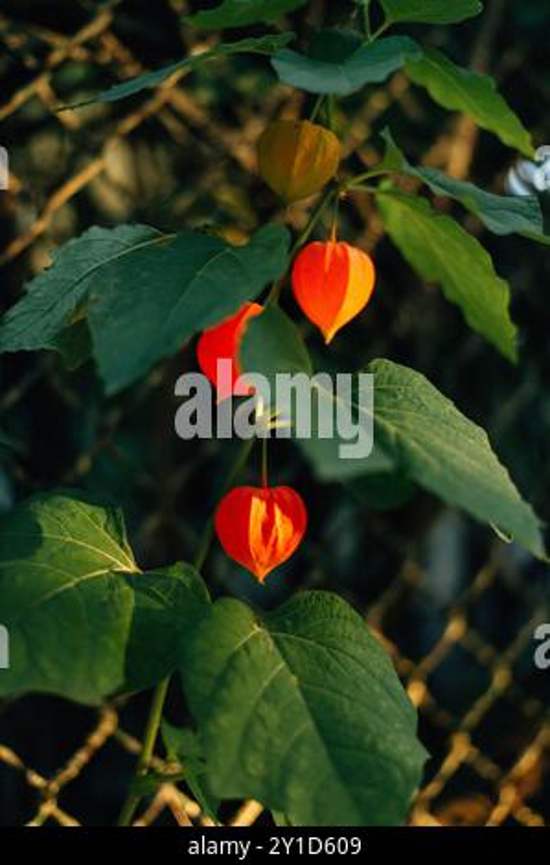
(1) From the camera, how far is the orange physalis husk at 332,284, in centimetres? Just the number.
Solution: 79.8
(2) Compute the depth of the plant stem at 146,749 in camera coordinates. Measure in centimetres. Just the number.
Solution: 87.5
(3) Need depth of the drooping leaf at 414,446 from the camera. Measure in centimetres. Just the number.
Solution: 72.0
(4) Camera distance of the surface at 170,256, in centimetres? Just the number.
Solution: 76.4
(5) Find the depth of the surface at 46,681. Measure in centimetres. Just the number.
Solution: 74.1
